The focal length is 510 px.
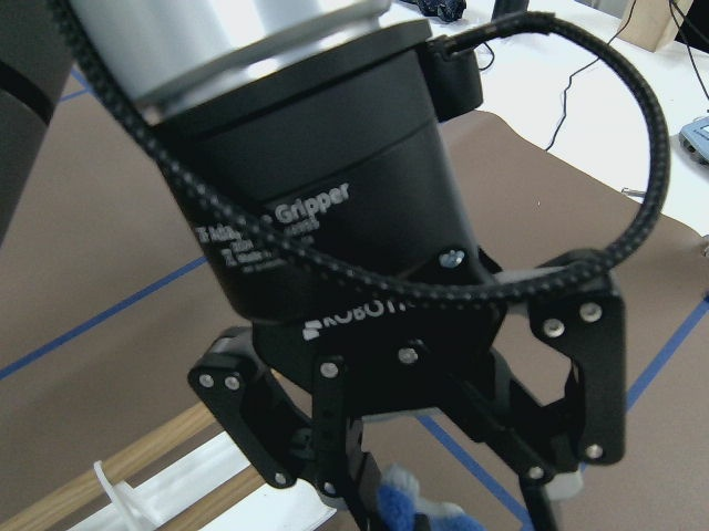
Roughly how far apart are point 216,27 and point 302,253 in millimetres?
46

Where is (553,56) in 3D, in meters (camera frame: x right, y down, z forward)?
(0.413, -0.434, 1.072)

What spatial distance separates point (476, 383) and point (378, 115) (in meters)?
0.08

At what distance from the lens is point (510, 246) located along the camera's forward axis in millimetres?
585

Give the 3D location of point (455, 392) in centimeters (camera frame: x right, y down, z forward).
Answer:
(2.7, 3.4, 13.7)

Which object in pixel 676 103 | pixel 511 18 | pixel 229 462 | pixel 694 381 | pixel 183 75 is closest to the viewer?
pixel 183 75

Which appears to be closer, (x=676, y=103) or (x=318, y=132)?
(x=318, y=132)

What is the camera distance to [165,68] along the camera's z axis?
99mm

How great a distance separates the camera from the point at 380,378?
0.449ft

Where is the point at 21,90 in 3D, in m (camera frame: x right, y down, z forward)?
(-0.099, -0.052, 0.151)

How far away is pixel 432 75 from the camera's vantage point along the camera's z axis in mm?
133

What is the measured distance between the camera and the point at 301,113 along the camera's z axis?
10.3cm

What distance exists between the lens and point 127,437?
17.43 inches

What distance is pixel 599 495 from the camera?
1.355 feet

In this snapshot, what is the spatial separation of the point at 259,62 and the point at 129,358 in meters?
0.46

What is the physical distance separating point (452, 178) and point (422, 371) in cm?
5.0

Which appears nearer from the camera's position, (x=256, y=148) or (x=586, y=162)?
(x=256, y=148)

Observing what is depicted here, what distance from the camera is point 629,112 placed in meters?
0.94

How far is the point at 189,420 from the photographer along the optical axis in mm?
311

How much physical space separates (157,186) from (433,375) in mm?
588

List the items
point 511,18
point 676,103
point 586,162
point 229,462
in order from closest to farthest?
point 511,18 → point 229,462 → point 586,162 → point 676,103

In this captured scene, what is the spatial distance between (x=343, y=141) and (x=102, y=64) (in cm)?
5.0

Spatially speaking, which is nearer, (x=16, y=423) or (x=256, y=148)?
(x=256, y=148)
